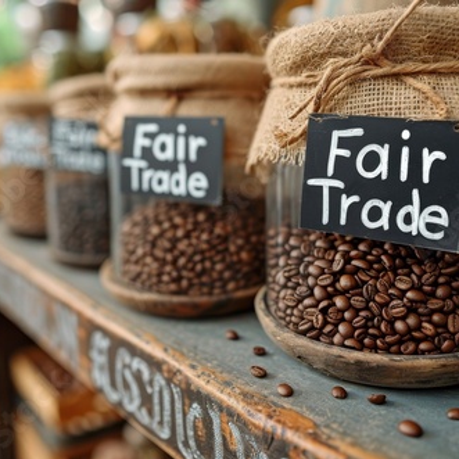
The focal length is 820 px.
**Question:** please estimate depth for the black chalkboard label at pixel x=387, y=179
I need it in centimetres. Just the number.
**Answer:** 43.5

